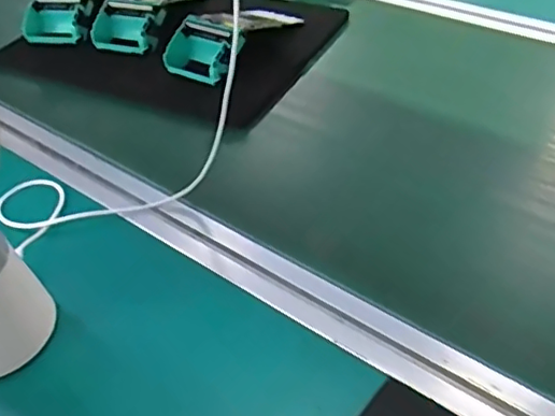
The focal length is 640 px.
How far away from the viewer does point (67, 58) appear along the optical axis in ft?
2.43

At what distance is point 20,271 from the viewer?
409 mm

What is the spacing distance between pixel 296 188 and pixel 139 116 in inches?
7.68

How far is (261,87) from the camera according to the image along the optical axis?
0.65m

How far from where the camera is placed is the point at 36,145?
2.007 ft

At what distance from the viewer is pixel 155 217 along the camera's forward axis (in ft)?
1.72

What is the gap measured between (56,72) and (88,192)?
9.08 inches

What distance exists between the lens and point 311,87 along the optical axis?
0.67 metres

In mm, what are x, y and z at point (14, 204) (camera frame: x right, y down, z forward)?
(-222, -3, 540)

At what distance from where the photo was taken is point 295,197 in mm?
587

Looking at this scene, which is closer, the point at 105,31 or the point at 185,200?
the point at 185,200

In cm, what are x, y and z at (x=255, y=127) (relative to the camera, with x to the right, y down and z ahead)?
(-2.1, -7.7, 61.5)

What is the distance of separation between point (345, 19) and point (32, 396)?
516 millimetres

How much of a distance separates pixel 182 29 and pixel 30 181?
22.3cm

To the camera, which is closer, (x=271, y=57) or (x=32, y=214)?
(x=32, y=214)

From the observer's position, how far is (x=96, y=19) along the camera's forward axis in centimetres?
72.0

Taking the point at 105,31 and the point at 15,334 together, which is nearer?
the point at 15,334

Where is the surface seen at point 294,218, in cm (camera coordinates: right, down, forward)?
(1.5, 0.9, 57.1)

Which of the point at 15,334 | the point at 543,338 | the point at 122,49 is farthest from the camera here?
the point at 122,49

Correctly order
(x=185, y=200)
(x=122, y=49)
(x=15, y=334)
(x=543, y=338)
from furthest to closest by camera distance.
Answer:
(x=122, y=49), (x=543, y=338), (x=185, y=200), (x=15, y=334)

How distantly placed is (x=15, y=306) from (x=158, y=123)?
0.985 ft

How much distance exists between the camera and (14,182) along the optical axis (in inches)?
21.58

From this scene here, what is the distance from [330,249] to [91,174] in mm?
238
